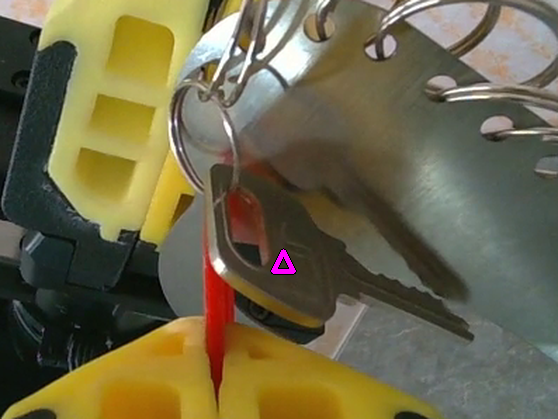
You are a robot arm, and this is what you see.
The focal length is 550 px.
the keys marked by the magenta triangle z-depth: 3 inches.
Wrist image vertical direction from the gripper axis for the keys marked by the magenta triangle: Up.
